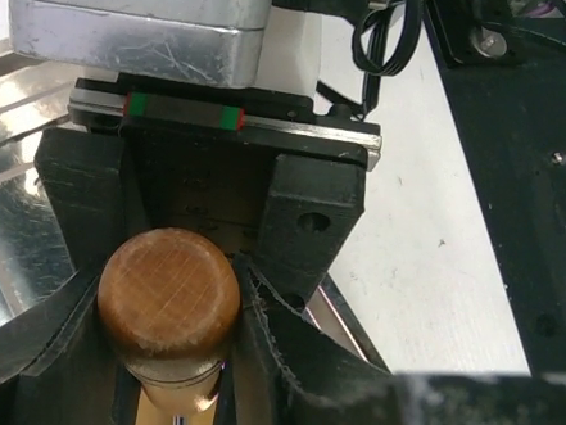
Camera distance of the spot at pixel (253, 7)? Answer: 8.4 centimeters
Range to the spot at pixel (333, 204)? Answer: 13.0 centimeters
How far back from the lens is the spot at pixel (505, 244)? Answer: 41.2 centimeters
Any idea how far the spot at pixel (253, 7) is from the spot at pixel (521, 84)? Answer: 43.9 centimeters
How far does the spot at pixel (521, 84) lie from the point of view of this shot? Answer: 47.2 centimeters
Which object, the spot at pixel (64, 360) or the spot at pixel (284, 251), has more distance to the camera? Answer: The spot at pixel (284, 251)
